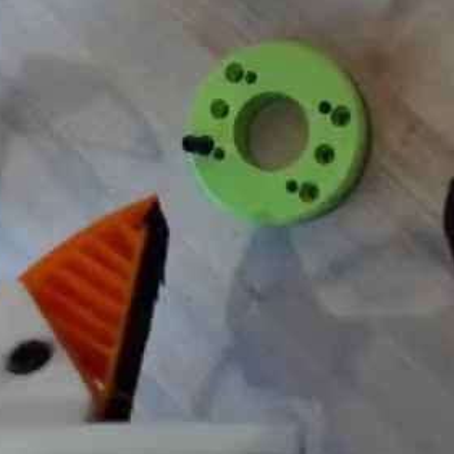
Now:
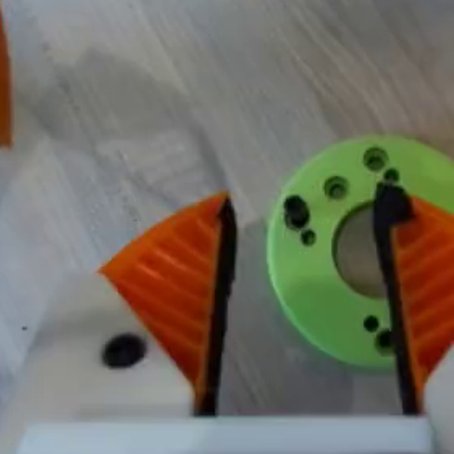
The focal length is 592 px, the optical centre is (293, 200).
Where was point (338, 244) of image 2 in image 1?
[231, 133]
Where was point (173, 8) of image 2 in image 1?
[72, 5]
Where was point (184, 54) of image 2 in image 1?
[89, 36]
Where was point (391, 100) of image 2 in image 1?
[247, 12]
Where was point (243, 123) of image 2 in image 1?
[145, 71]
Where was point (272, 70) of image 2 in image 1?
[154, 23]
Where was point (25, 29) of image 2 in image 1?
out of view
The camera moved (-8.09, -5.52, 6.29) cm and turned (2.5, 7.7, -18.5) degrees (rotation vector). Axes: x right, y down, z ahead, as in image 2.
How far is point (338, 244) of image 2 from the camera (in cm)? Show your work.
In image 1: (231, 133)
Lens distortion: small
Without the rotation = (231, 133) rotated by (-2.5, -7.7, 18.5) degrees = (172, 128)
Disparity in x = 172 - 338 = -166 px
Pixels from centre = 172 - 293 = -121 px
Depth = (focal length · move right - pixels from centre · move ahead) / disparity = (592 · (-8.09) - (-121) · 6.29) / (-166) = (-4789.28 - (-761.09)) / (-166) = -4028.19 / (-166) = 24.3 cm
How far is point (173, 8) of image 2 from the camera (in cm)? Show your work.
In image 1: (72, 5)
Lens distortion: small
Without the rotation = (72, 5) rotated by (-2.5, -7.7, 18.5) degrees = (56, -52)
Disparity in x = 56 - 173 = -117 px
Pixels from centre = 56 - 293 = -237 px
Depth = (focal length · move right - pixels from centre · move ahead) / disparity = (592 · (-8.09) - (-237) · 6.29) / (-117) = (-4789.28 - (-1490.73)) / (-117) = -3298.55 / (-117) = 28.2 cm
